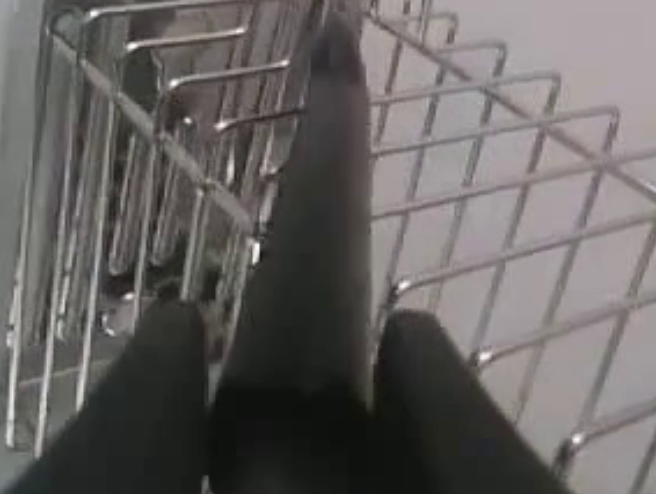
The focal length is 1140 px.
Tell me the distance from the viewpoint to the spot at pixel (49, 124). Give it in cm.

29.9 centimetres

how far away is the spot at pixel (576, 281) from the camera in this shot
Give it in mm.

515 millimetres

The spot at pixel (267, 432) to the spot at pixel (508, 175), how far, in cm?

34.0 centimetres

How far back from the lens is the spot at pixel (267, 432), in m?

0.105 metres

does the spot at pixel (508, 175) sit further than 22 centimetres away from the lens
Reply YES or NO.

YES

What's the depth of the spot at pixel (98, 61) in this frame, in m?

0.291 metres

